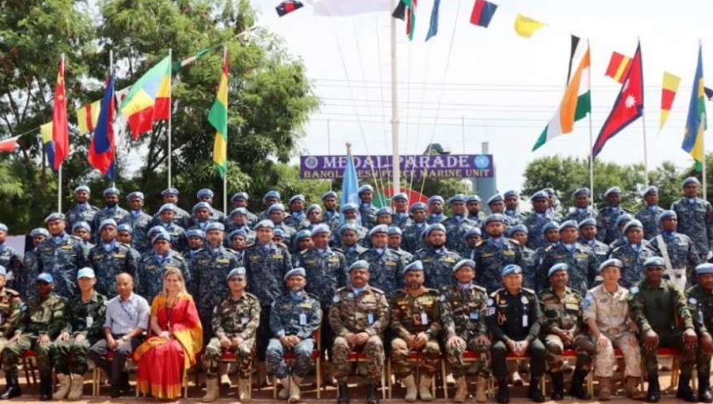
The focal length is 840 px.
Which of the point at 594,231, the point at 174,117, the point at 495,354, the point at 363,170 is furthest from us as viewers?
the point at 363,170

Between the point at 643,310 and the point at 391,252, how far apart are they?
103 inches

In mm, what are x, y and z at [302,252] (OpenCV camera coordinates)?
(-589, 553, 9163)

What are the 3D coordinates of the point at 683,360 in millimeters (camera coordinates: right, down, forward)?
(3033, 1467, 7829)

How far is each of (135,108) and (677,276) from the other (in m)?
7.75

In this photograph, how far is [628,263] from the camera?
905 cm

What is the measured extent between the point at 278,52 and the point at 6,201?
7.09m

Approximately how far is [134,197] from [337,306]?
3422 mm

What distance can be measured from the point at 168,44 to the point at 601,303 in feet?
44.5

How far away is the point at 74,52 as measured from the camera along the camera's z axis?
1823cm

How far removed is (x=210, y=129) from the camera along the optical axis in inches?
736

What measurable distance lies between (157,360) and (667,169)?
38254mm

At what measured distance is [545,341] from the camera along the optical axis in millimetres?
7956

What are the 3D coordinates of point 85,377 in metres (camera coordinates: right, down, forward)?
(-2.91, 1.89, 9.06)

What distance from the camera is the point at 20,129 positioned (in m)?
18.1

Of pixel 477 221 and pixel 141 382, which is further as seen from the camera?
pixel 477 221

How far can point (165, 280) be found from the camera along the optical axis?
8.38 metres

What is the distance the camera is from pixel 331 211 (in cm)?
1121

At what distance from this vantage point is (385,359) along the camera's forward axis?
27.0 feet

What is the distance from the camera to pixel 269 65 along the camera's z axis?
65.0ft

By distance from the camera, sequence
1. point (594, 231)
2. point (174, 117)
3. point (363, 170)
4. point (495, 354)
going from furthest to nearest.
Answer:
1. point (363, 170)
2. point (174, 117)
3. point (594, 231)
4. point (495, 354)

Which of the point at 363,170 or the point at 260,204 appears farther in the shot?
the point at 363,170

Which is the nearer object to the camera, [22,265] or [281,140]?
[22,265]
